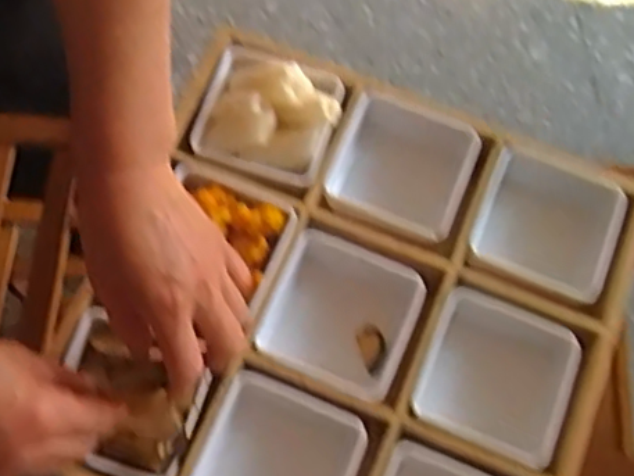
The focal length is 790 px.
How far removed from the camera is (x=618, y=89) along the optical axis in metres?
1.329

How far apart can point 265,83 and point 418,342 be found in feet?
0.679

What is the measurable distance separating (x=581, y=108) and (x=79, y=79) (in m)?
1.068

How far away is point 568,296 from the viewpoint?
1.734 ft

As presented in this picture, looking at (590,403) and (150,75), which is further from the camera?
(590,403)

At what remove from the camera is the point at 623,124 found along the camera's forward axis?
4.253 feet

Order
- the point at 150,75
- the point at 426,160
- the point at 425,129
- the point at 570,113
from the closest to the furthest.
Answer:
the point at 150,75, the point at 425,129, the point at 426,160, the point at 570,113

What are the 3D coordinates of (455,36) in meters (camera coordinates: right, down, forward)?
(0.236, -0.342, 1.347)

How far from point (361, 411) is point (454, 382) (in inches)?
2.68

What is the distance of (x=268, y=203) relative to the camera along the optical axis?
1.751ft

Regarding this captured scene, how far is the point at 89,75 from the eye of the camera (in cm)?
39.5

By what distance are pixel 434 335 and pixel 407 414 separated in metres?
0.056

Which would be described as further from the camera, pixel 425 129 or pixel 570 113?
pixel 570 113

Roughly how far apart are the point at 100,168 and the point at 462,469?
0.281m

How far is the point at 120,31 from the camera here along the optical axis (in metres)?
0.384

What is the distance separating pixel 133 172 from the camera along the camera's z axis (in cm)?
40.7

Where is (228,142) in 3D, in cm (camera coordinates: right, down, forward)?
(-6.2, -6.7, 55.1)

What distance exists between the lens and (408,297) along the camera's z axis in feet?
1.733

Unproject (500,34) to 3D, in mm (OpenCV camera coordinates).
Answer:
(309, -345, 1341)

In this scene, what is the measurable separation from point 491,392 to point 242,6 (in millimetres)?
1003

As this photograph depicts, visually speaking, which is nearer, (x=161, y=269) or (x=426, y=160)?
(x=161, y=269)

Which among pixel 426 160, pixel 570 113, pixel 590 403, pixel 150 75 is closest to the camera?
pixel 150 75

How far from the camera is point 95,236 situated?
42.1cm
